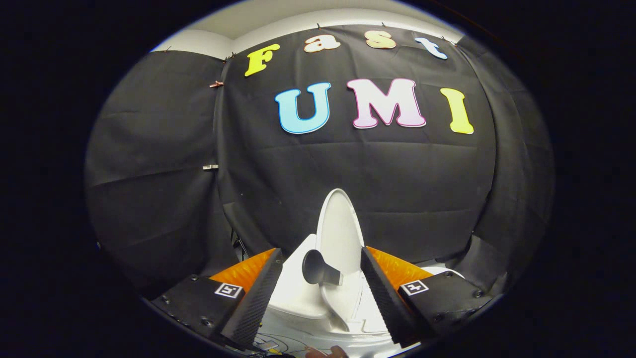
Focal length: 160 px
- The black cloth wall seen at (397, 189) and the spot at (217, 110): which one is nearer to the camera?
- the black cloth wall seen at (397, 189)
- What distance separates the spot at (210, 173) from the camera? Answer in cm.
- 84.1 centimetres
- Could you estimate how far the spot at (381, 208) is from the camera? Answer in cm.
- 76.0 centimetres
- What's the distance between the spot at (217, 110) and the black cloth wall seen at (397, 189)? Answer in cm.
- 125.5 centimetres
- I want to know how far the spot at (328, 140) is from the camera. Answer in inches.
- 29.4 inches
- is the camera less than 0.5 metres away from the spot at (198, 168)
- no
